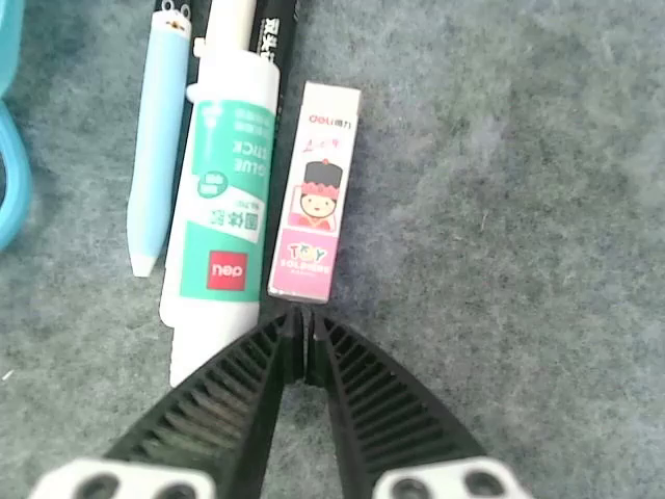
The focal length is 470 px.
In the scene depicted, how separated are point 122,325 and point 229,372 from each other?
4.6cm

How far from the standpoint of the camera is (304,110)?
125 millimetres

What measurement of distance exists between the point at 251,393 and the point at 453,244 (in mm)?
73

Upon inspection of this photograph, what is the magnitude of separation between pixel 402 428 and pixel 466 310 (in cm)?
5.9

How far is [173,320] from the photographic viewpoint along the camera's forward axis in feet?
0.394

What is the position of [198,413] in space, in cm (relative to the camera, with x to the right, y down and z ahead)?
(-2.7, 3.1, 8.9)

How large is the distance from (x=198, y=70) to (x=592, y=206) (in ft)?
0.405

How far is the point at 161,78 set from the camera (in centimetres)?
12.8

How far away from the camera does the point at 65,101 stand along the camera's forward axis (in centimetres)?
13.4

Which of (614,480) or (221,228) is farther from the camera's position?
(614,480)

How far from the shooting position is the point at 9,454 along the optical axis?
126mm

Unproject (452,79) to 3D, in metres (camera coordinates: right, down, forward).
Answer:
(0.034, -0.052, 0.143)

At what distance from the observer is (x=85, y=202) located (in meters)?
0.132

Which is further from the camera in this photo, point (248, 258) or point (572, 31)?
point (572, 31)

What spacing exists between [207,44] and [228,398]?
0.312 ft

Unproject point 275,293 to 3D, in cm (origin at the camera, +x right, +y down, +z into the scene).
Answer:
(-1.7, 1.1, 11.9)

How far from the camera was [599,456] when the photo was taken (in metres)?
0.138

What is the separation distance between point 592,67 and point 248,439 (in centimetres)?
14.5

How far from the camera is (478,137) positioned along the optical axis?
142 millimetres

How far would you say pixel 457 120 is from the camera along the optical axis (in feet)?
0.466
